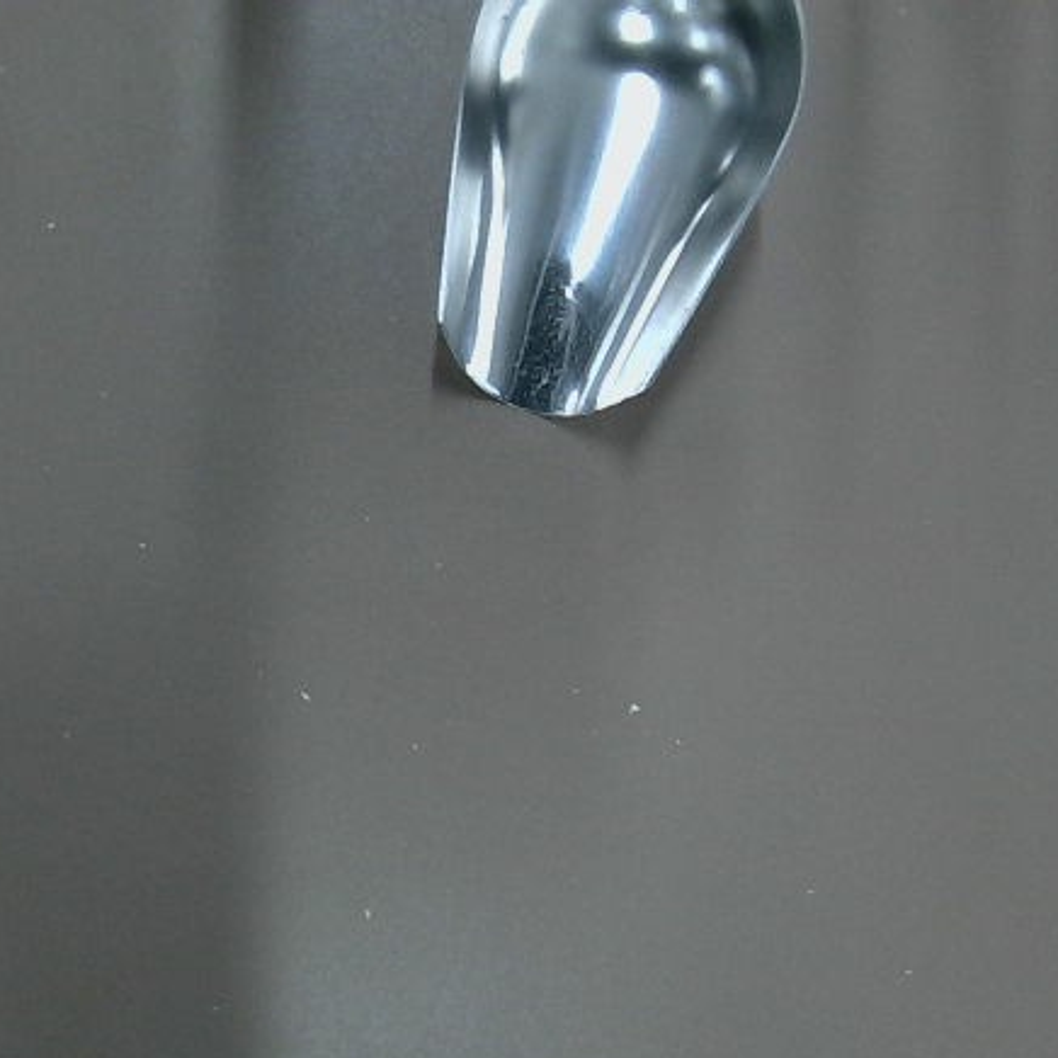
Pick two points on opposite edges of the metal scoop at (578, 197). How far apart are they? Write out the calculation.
True size: about 9.0 cm
Edge pixels: (451, 184), (748, 215)
Size in the image = sqrt((748 - 451)^2 + (215 - 184)^2) = 299 px
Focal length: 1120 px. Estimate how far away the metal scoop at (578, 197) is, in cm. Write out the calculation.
Depth = focal length * true size / size in the image = 1120 * 9.0 / 299 = 33.7 cm
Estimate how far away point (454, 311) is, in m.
0.347
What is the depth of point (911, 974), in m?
0.359
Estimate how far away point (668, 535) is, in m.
0.360
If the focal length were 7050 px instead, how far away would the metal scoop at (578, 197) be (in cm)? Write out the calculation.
Depth = focal length * true size / size in the image = 7050 * 9.0 / 299 = 212.2 cm
